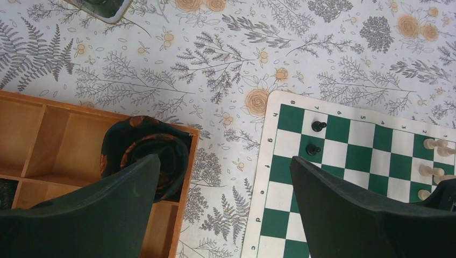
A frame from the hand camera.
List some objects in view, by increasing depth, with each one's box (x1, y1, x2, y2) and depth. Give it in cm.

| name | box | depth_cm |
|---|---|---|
| wooden compartment box | [0, 91, 199, 258] | 27.6 |
| black chess pawn | [305, 144, 321, 156] | 32.8 |
| black chess pawn | [311, 121, 327, 132] | 32.9 |
| green white chessboard | [241, 91, 456, 258] | 34.6 |
| white chess piece | [423, 139, 448, 149] | 35.2 |

